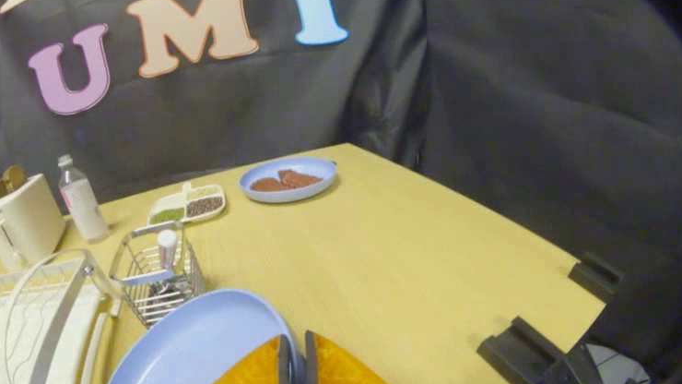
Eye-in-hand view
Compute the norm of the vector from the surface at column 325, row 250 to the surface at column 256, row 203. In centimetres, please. 20.3 centimeters
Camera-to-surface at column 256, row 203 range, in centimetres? 52.9 centimeters
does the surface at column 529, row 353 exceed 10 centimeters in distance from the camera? Yep
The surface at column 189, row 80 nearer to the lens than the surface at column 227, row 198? Nope
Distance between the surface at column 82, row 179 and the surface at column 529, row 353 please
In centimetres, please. 69.6 centimeters
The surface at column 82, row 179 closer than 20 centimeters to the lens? Nope
